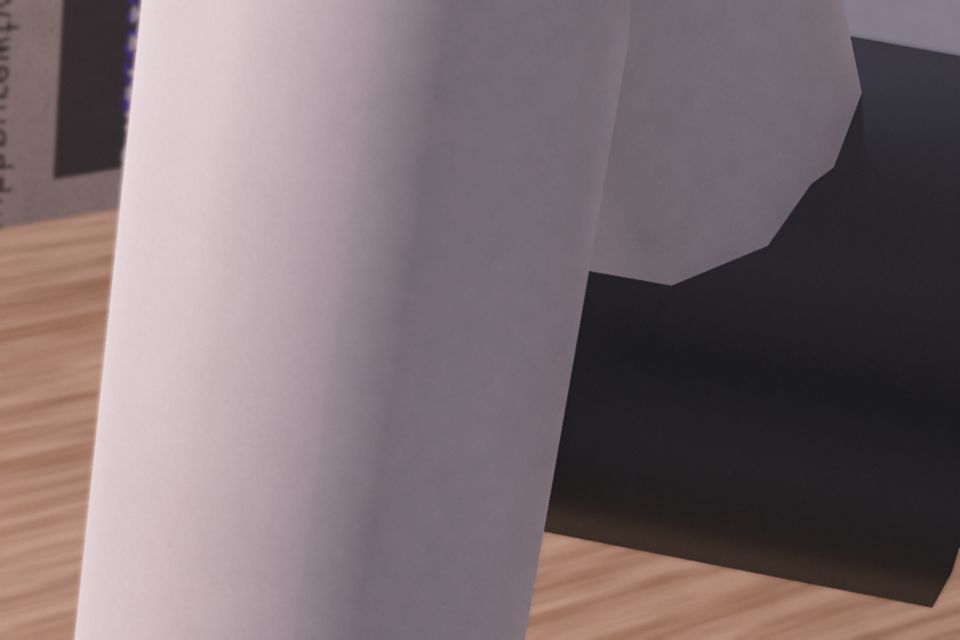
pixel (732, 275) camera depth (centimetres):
41.3
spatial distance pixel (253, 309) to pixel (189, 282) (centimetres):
1.1
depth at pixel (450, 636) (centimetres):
39.9
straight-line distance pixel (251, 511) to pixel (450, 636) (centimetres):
3.7
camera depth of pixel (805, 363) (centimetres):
41.3
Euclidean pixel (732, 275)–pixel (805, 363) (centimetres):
1.8
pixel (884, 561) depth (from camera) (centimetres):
43.0
